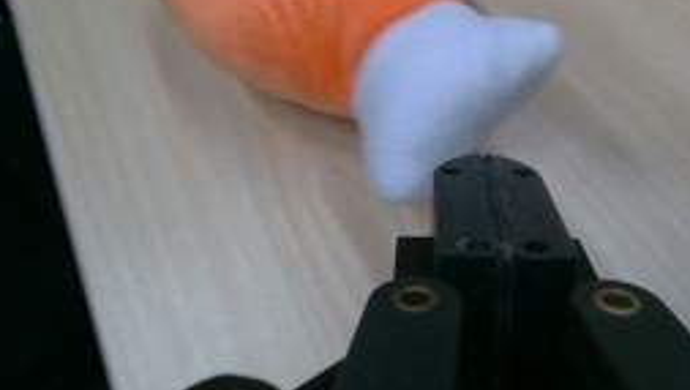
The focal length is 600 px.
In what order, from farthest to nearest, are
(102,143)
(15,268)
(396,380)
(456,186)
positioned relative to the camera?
(15,268) > (102,143) > (456,186) > (396,380)

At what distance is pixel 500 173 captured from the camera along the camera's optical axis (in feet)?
0.308

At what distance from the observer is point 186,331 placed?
0.153m

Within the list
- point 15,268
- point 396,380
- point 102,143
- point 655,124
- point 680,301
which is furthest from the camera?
point 15,268

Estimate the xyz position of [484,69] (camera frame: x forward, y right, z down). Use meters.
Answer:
(0.120, 0.029, -0.026)

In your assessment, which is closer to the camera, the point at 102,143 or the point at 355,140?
the point at 355,140

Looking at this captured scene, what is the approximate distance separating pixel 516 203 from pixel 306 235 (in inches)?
3.25

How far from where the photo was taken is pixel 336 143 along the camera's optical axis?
0.560ft

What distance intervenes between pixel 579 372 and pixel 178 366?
0.109m

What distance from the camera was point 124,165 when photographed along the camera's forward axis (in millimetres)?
184

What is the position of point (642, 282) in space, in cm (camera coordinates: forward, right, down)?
(13.2, 6.9, 2.1)

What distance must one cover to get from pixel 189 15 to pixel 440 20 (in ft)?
0.209

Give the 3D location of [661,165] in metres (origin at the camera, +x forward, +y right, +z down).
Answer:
(0.144, 0.082, -0.008)

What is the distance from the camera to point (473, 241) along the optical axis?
75 mm

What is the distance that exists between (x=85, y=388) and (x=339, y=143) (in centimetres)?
18.1

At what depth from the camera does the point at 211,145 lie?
0.180 meters

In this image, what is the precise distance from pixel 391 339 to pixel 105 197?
0.139 m

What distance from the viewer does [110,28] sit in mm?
217

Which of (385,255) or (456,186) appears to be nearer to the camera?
(456,186)

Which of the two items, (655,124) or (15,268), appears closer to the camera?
(655,124)

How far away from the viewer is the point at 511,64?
120 mm

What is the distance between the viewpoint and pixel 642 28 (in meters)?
0.166

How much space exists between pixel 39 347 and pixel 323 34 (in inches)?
8.64
